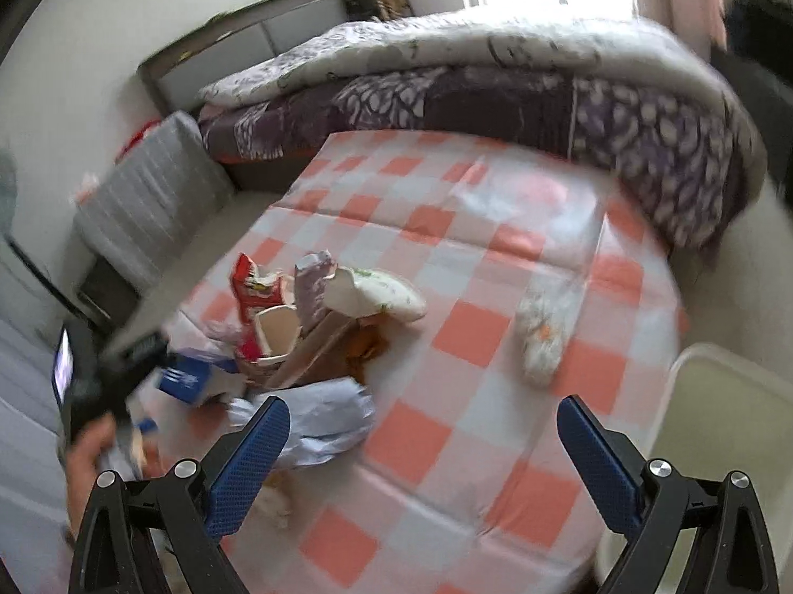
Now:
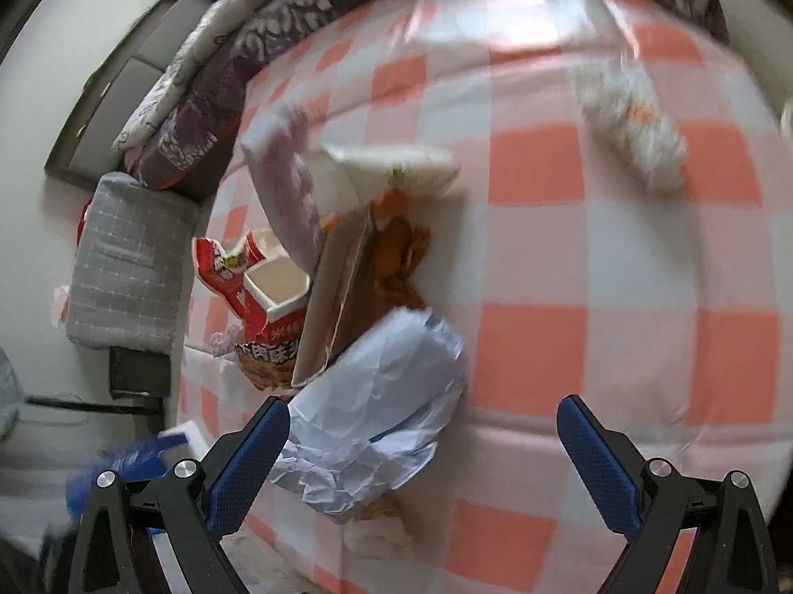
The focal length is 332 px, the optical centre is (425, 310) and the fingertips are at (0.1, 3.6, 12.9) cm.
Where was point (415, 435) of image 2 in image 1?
[324, 445]
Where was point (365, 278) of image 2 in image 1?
[338, 350]
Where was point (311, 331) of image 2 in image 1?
[289, 364]
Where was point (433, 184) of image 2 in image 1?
[404, 318]
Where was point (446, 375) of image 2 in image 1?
[356, 423]
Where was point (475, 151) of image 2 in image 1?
[441, 306]
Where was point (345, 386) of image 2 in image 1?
[300, 400]
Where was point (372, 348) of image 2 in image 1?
[324, 389]
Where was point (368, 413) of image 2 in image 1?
[305, 420]
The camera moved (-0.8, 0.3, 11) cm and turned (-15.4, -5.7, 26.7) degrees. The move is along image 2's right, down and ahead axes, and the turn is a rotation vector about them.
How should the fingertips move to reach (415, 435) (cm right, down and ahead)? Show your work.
Same point in image 1: (324, 445)
Lens distortion: too large to triangulate
Depth by eye: about 14.0 cm
Right of the camera: about -0.4 cm
Down from the camera: about 5.6 cm
From the fingertips = (right, down, depth) - fingertips = (-0.4, 5.6, 14.0) - (0.1, 3.6, 12.9) = (-0.5, 2.0, 1.1) cm
If I closed now, would that point be between the fingertips? no
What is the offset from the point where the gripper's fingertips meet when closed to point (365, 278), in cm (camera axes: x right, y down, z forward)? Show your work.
Same point in image 1: (338, 350)
Lens distortion: too large to triangulate
Depth by eye: about 18.6 cm
Right of the camera = (x - centre x) * depth / focal length = (365 - 425) * 18.6 / 332 = -3.4 cm
Down from the camera = (y - centre y) * depth / focal length = (278 - 310) * 18.6 / 332 = -1.8 cm
From the fingertips = (right, down, depth) - fingertips = (-3.4, -1.8, 18.6) - (0.1, 3.6, 12.9) = (-3.5, -5.4, 5.7) cm
If I closed now, would that point be between the fingertips? no
